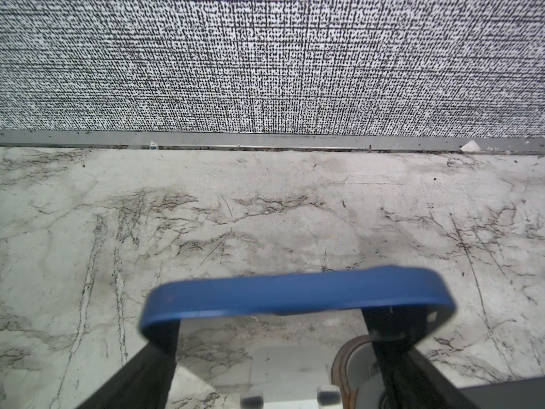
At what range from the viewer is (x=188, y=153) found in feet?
0.927

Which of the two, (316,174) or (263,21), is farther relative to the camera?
(316,174)

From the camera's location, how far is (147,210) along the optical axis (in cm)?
25.2

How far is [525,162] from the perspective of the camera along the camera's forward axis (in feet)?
0.887

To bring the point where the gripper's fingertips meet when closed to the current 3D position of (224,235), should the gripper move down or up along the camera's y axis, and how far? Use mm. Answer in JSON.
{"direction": "up", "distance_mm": 22}

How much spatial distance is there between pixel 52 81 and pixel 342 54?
33.2cm

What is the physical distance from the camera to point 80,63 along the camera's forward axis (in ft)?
0.841

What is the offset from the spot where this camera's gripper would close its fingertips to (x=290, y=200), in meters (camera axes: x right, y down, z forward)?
(0.020, -0.056, 0.161)

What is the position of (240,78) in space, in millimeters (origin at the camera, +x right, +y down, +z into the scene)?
(-35, -133, 263)

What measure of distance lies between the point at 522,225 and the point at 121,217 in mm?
428

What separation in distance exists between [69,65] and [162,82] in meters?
0.098

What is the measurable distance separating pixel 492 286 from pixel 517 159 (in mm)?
162

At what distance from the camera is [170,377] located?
91mm

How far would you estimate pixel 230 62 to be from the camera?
249 mm

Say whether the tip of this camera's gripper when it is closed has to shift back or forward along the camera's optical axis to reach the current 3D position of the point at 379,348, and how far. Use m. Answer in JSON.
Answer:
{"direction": "back", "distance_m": 0.018}

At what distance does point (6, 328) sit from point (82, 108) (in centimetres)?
23.8

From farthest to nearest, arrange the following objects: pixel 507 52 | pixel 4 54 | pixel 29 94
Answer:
pixel 29 94 → pixel 4 54 → pixel 507 52

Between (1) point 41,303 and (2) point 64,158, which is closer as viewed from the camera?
(1) point 41,303

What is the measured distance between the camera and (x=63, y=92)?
285 millimetres

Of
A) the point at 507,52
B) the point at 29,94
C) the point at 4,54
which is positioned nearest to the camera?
the point at 507,52

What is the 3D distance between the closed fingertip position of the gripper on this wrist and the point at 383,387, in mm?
146

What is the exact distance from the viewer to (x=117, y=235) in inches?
9.48

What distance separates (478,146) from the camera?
0.290 metres

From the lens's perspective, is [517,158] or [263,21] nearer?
[263,21]

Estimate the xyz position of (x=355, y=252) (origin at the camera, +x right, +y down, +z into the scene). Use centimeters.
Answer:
(8.4, 4.5, 22.9)

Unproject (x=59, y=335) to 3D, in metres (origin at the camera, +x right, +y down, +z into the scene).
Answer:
(-0.189, 0.109, 0.203)
